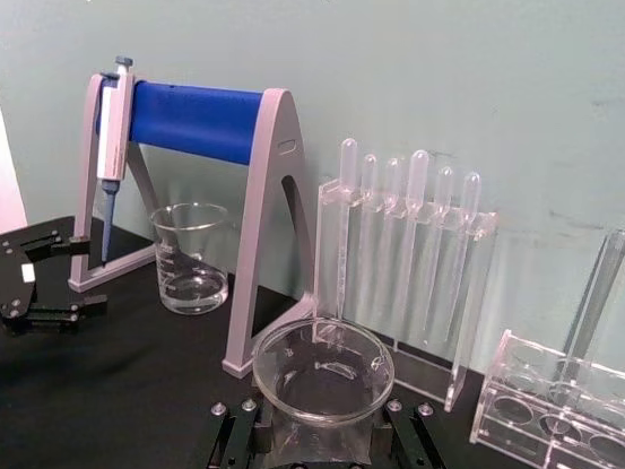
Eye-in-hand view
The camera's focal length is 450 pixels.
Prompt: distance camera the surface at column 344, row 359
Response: 6.4 inches.

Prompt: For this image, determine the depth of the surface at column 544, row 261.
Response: 15.8 inches, roughly.

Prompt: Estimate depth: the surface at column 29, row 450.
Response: 14.2 inches or so.

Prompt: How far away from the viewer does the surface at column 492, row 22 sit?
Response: 14.3 inches or so.

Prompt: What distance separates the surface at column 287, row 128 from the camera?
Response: Its depth is about 16.3 inches.

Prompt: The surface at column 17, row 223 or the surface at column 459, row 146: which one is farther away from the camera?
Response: It's the surface at column 17, row 223.

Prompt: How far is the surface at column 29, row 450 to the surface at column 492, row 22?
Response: I'd say 20.4 inches.

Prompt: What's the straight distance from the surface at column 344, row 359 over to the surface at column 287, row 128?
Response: Best guess: 11.6 inches.

